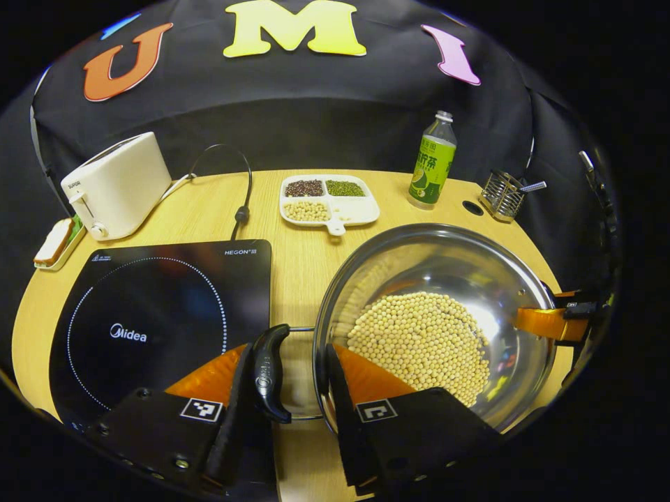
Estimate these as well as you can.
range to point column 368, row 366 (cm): 11
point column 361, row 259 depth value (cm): 17
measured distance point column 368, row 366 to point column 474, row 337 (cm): 16
